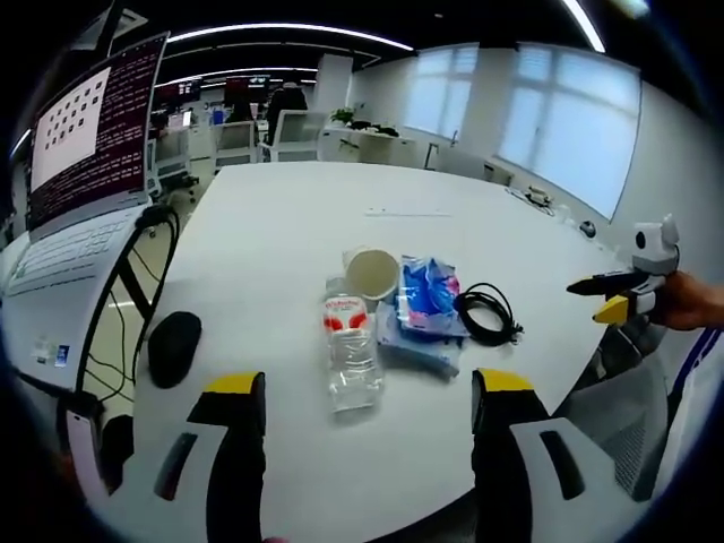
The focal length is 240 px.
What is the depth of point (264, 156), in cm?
189.7
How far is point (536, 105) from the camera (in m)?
1.803
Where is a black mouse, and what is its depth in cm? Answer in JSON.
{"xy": [174, 338], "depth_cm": 20.0}
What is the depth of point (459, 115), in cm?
286.2
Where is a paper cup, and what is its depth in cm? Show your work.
Position in the image: (370, 268)
Edges: (371, 248), (371, 300)
Span in the image = 300 - 248 = 52 px
Physical span: about 6.9 cm
Depth = focal length * physical span / span in the image = 240 * 6.9 / 52 = 31.8 cm
